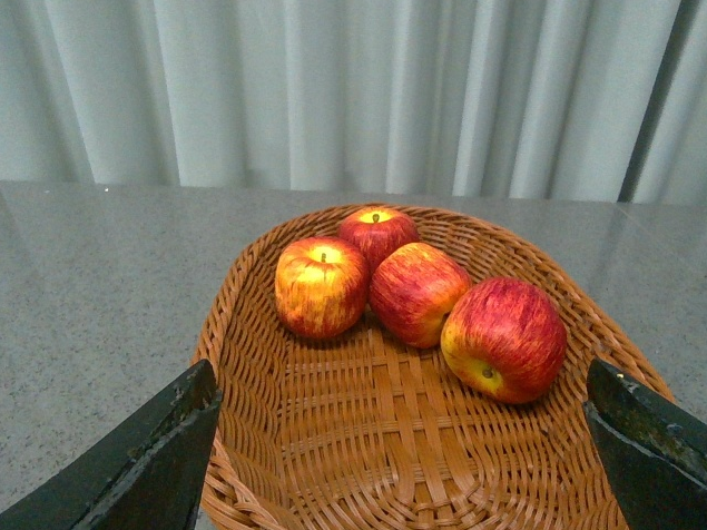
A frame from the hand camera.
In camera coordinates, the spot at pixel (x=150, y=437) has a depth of 7 centimetres.
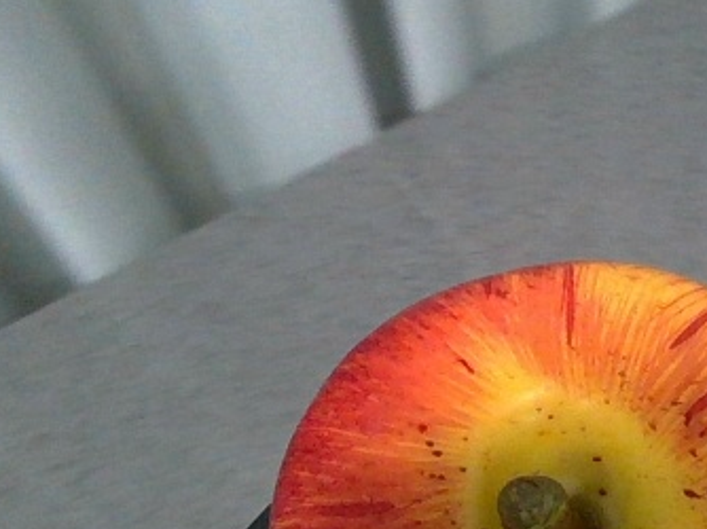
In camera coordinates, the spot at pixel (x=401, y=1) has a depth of 39 centimetres.
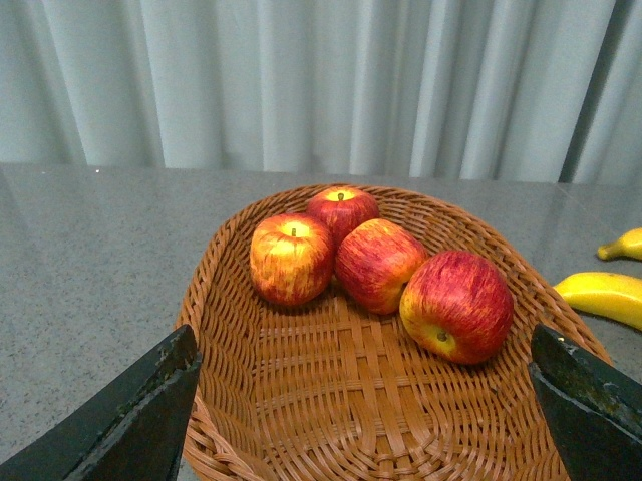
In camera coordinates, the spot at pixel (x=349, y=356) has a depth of 28 centimetres.
